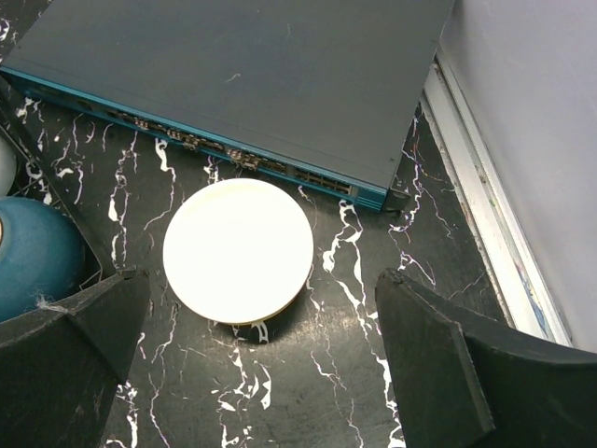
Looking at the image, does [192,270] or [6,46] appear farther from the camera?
[6,46]

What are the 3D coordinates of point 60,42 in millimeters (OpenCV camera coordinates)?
(-267, -203, 440)

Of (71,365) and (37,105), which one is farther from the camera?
(37,105)

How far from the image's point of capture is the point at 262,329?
361 millimetres

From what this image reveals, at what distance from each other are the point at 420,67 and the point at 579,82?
0.141 meters

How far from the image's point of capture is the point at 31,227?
31.6cm

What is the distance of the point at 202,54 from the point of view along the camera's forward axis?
429 mm

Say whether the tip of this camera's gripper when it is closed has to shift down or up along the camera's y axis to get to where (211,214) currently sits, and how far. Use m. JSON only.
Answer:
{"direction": "up", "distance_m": 0.027}

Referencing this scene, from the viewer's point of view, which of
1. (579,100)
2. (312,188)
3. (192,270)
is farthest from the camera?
(312,188)

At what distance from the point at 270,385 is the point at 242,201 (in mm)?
159

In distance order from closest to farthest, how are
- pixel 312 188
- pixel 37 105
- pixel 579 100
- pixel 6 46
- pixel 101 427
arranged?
pixel 101 427, pixel 579 100, pixel 312 188, pixel 37 105, pixel 6 46

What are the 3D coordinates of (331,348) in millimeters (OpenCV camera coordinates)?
(29, 109, 354)

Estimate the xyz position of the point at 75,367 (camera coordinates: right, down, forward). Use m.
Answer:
(-0.054, 0.034, 0.094)

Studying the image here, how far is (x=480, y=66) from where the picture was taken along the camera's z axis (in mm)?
452

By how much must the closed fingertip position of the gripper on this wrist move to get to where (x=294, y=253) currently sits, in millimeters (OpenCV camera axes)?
(11, 4, 165)

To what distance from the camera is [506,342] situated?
0.262 ft

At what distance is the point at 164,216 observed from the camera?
15.95 inches

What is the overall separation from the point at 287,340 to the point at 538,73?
32.6 cm

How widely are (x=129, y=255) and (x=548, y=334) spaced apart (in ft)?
1.303

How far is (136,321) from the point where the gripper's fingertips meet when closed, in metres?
0.045

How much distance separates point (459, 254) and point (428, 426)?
1.020 feet

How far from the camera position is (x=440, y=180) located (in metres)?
0.416

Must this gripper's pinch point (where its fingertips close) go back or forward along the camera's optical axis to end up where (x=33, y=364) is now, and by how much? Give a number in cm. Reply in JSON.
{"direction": "back", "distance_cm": 7.1}

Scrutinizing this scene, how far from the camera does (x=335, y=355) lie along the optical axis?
352mm

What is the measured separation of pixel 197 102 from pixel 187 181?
0.081m

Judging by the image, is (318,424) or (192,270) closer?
(192,270)

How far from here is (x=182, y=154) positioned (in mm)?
433
